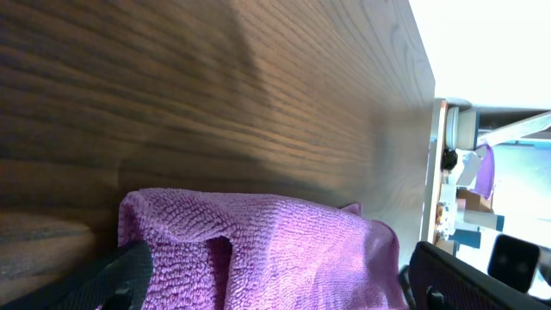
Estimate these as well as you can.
Centering the tool tip on the lilac cloth @ (253, 251) calls for a sideways translation of 0.4 inches left.
For the fingertips to be even with the lilac cloth @ (253, 251), the arm must advance 0.7 inches.
